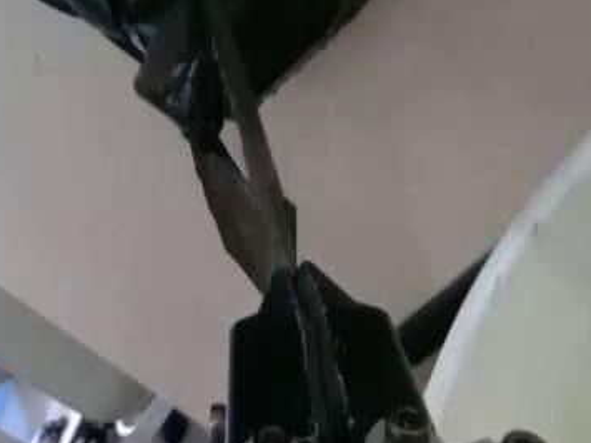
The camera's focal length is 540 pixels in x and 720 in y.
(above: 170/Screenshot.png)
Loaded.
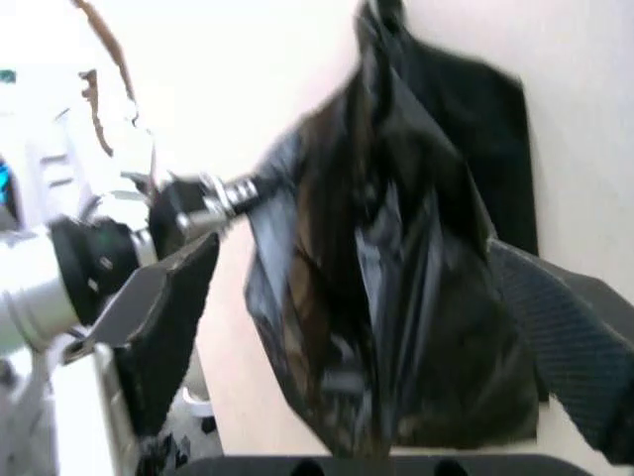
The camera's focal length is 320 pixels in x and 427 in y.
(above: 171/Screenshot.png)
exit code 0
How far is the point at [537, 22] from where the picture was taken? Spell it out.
Thirty-five centimetres.
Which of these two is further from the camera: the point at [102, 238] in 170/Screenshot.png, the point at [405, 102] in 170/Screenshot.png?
The point at [102, 238] in 170/Screenshot.png.
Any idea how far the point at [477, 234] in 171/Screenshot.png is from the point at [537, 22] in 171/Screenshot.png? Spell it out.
Eighteen centimetres.
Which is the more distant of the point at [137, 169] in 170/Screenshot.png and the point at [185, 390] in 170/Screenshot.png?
The point at [185, 390] in 170/Screenshot.png.
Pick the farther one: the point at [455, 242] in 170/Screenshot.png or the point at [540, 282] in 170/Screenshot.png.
The point at [455, 242] in 170/Screenshot.png.
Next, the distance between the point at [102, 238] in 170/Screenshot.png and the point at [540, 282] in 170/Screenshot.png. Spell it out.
Forty-nine centimetres.
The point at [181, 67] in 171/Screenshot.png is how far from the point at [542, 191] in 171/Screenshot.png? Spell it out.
Sixty-two centimetres.
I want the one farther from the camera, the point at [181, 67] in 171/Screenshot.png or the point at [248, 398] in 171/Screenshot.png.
The point at [248, 398] in 171/Screenshot.png.
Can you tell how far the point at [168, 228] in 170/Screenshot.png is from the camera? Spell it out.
Fifty-nine centimetres.
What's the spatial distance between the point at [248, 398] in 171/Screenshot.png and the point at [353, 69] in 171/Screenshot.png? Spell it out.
Fifty-seven centimetres.
